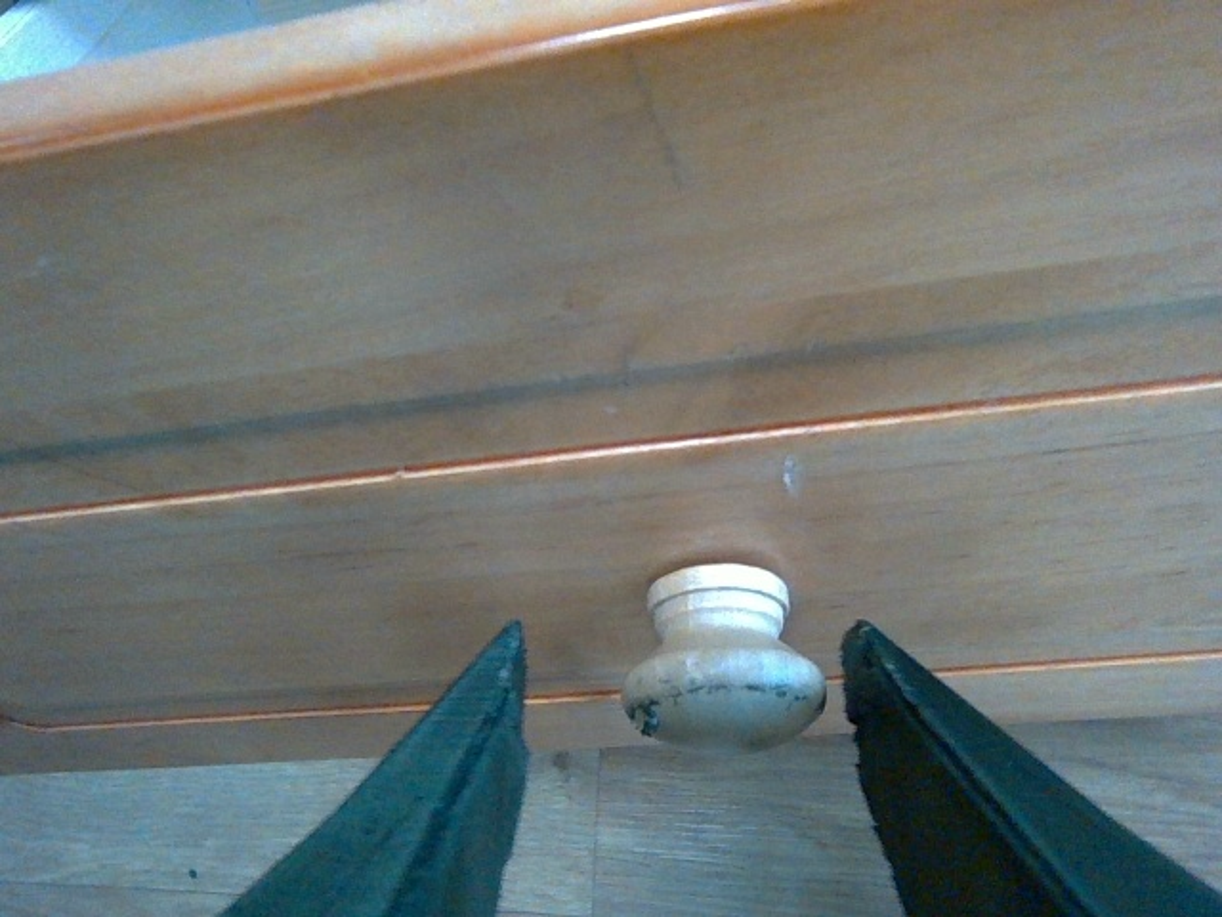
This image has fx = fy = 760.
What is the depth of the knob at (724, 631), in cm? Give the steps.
Real size ≈ 2.3 cm
Edges: (724, 564), (724, 749)
Apparent size = 749 − 564 = 185 px
Distance = focal length × real size ÷ apparent size = 760 × 2.3 ÷ 185 = 9.4 cm
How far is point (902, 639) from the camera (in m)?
0.118
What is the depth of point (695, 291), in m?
0.067
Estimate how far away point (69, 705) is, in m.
0.156
